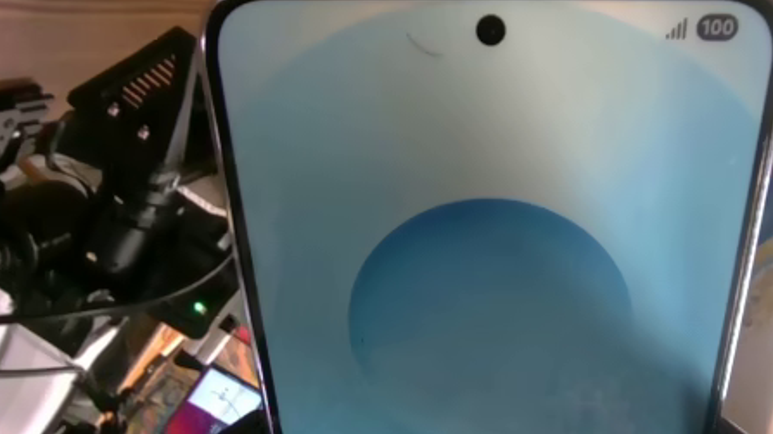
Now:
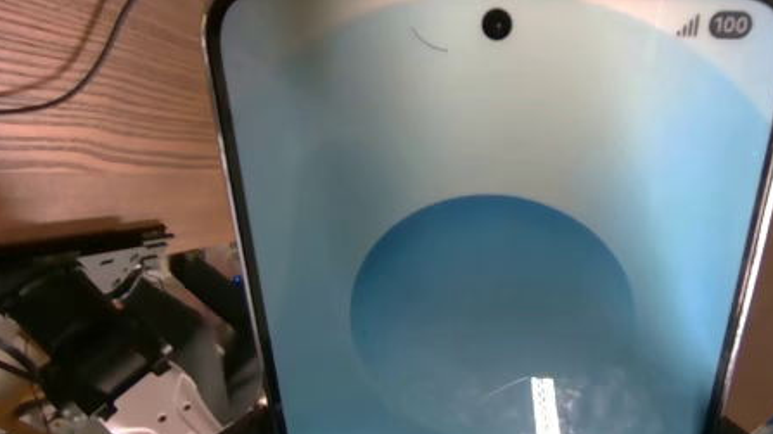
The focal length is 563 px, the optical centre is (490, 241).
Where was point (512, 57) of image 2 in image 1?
moved
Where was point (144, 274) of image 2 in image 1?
[26, 144]
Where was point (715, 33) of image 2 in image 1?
moved
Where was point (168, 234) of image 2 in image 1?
[46, 95]
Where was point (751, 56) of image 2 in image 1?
moved
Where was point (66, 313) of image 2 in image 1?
out of view
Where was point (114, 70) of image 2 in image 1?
out of view
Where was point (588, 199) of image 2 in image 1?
moved
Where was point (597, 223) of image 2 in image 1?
moved
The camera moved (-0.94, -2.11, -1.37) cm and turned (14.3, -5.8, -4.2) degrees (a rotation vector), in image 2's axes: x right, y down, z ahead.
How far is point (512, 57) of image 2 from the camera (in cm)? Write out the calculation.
Match in image 1: it moved, so can't triangulate
Estimated depth ≈ 6.9 cm
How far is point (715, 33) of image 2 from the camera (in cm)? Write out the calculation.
Match in image 1: it moved, so can't triangulate
Estimated depth ≈ 6.7 cm
